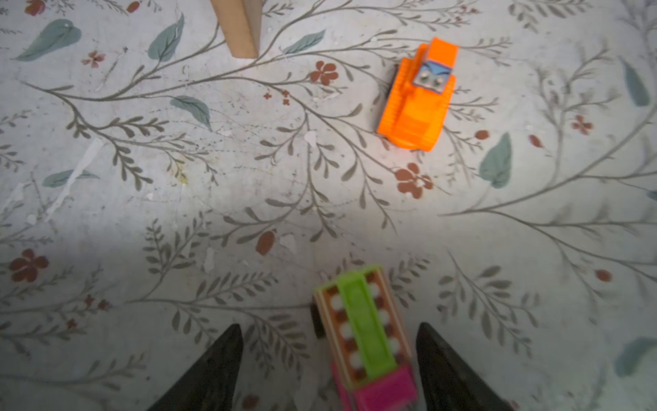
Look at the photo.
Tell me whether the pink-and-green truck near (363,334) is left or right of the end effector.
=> right
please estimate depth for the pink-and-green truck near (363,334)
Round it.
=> about 0.07 metres
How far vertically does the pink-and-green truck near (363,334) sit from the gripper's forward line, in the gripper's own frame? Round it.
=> up: 0.02 metres
